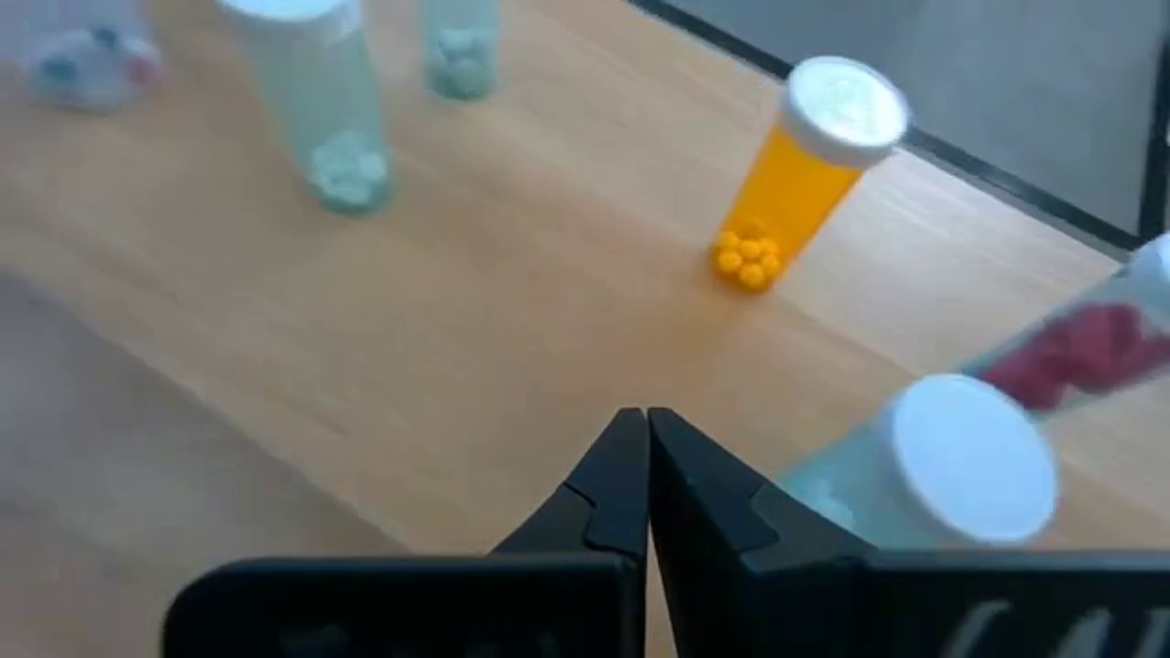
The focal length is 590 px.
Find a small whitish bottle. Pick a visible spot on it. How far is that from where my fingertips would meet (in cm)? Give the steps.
Where the fingertips would meet: at (653, 430), depth ≈ 10.9 cm
Small whitish bottle: at (302, 39), depth ≈ 11.5 cm
Forward = object depth - fingertip depth = 11.5 - 10.9 = 0.6 cm
Right of the fingertips ≈ -6.8 cm
Down from the fingertips ≈ -7.5 cm
Total distance = √(forward² + right² + down²) = √(0.6² + (-6.8)² + (-7.5)²) = 10.1 cm
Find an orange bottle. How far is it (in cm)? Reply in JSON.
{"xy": [843, 121], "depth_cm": 12.0}
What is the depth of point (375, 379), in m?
0.14
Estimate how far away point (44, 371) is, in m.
0.18
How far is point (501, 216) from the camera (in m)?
0.17
